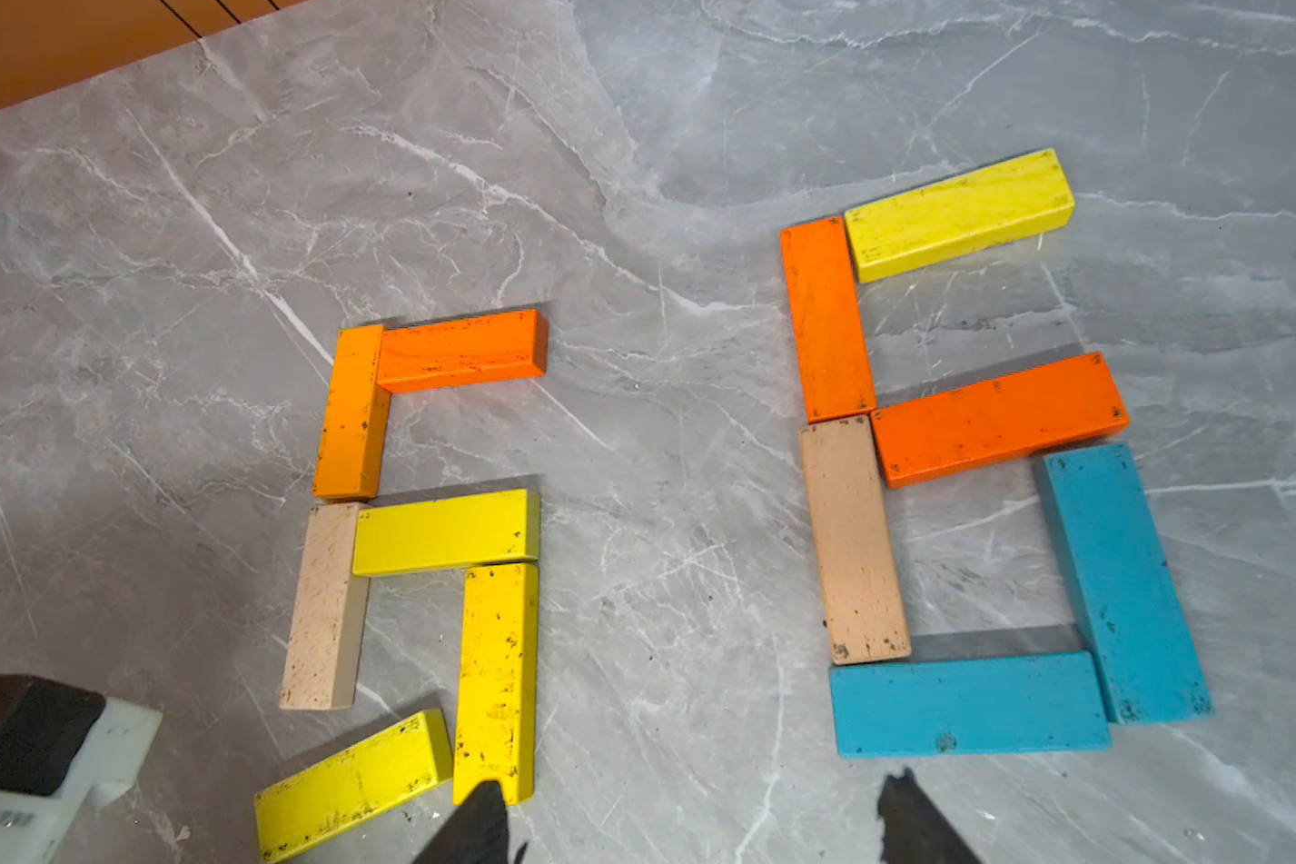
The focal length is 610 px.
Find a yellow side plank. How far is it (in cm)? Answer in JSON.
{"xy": [495, 679], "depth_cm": 26.6}
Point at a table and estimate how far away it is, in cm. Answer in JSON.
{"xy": [691, 124], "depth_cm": 33.6}
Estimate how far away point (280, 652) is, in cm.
31.1
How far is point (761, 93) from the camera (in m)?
0.330
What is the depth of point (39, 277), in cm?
43.7
